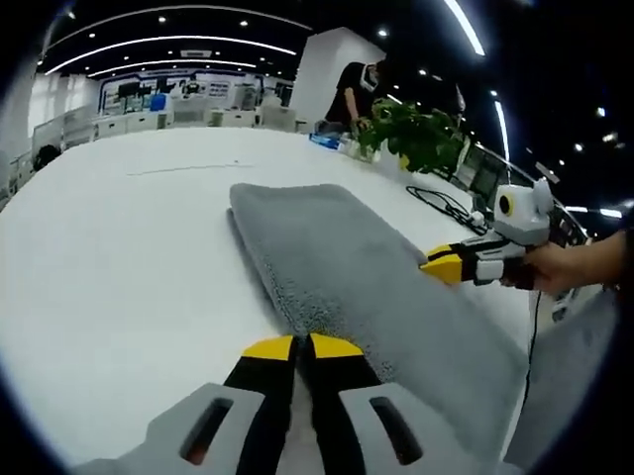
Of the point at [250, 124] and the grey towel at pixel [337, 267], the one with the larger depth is the point at [250, 124].
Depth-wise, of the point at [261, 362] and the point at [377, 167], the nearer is the point at [261, 362].
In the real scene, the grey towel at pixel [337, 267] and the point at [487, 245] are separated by 0.209 m, point to point.
